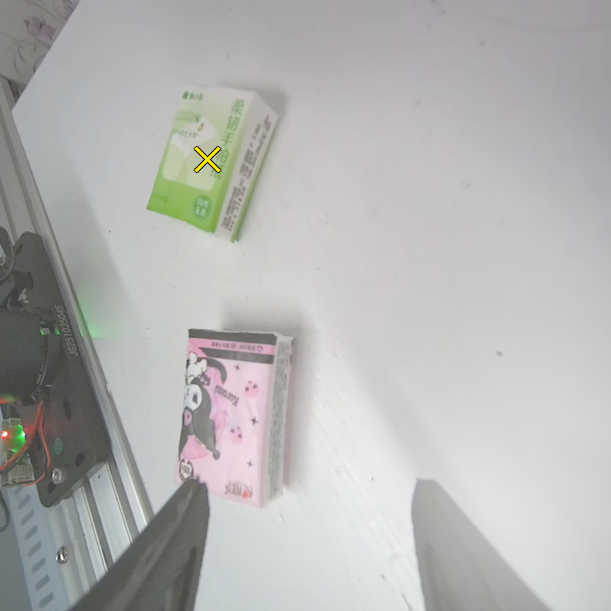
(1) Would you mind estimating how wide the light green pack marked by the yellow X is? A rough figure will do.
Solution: roughly 5 cm
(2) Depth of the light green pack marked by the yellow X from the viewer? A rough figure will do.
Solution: The light green pack marked by the yellow X sits about 18 cm away.
